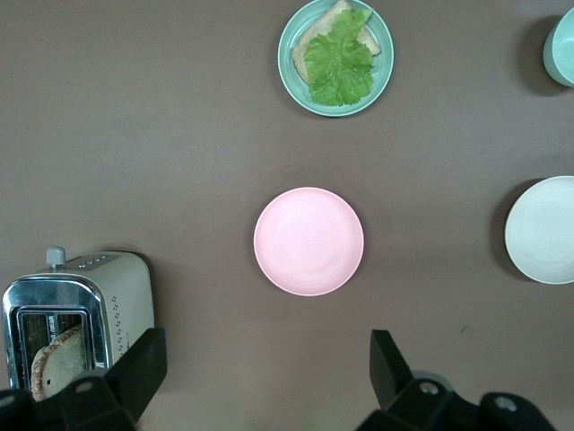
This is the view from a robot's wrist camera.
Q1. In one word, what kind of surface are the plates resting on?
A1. Table

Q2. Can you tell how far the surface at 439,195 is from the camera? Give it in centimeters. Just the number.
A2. 64.2

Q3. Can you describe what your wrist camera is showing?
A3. A grey-brown surface holds a toaster with a slice of bread in it, a pink plate, a white plate, a green-blue plate with bread and lettuce, and part of a light teal dish, with dark gripper fingers at the bottom edge.

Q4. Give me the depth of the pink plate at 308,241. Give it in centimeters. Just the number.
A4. 64.7

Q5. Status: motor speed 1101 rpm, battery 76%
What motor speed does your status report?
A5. 1101 rpm

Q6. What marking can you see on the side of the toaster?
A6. Small dark dots

